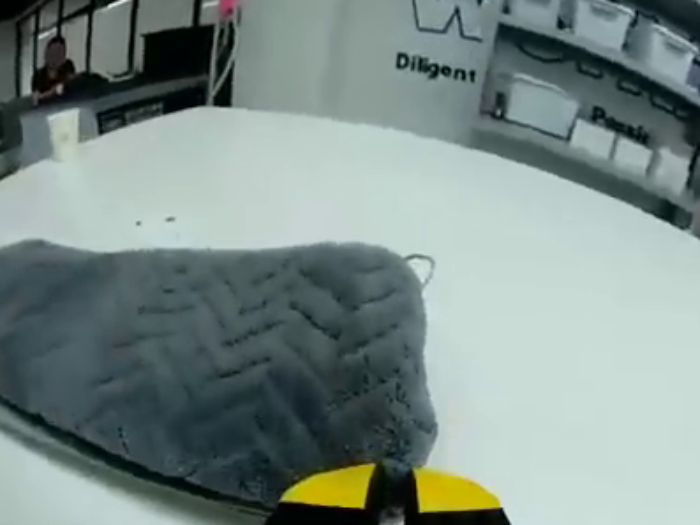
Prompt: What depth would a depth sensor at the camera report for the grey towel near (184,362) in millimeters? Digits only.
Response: 131

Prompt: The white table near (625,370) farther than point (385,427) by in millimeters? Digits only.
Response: 98

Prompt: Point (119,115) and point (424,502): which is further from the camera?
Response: point (119,115)

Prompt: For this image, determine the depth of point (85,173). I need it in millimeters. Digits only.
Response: 447

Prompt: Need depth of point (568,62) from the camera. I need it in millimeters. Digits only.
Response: 1780

